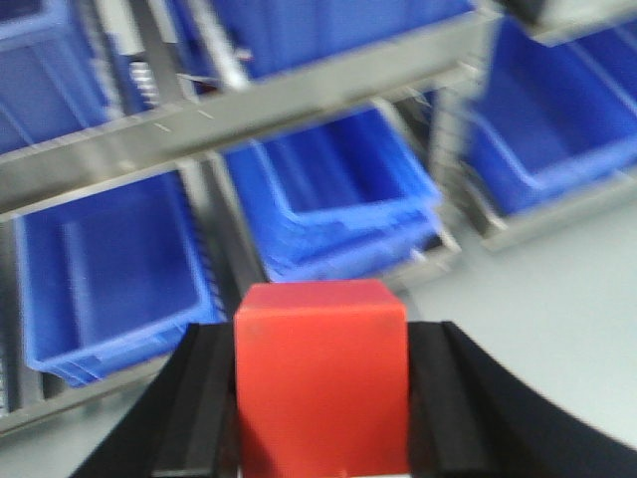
Would the small red plastic cube @ (320, 389) be more than 5 centimetres from the camera in this shot? Return a boolean.
True
the depth at the point at (241, 372), in cm?
10.0 centimetres.
Need depth of the point at (62, 280) from the camera. Measure in cm.
106.7 centimetres.
Compared with the point at (579, 316), is the point at (370, 456) closer to the camera? Return a boolean.
True
The point at (542, 307) is how far from the camera, in cm?
119.1 centimetres.
